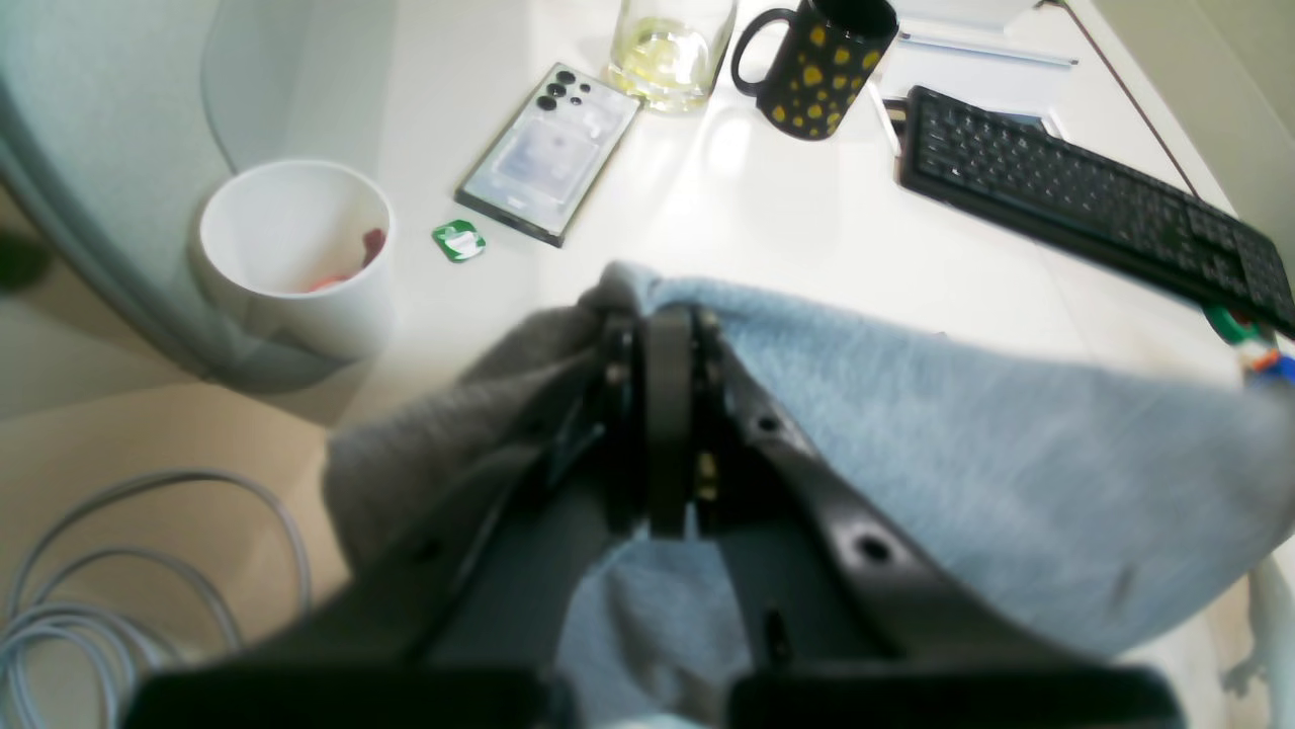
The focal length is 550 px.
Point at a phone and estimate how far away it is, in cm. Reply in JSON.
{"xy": [550, 151], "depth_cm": 41.6}
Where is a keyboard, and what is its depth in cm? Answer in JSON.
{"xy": [1094, 201], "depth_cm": 52.2}
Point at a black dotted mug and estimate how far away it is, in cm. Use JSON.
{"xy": [818, 65], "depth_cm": 43.2}
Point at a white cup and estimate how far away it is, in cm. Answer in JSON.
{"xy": [293, 253], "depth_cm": 29.2}
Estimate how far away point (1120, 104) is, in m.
0.64
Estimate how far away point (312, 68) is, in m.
0.42
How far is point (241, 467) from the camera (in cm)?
28.8
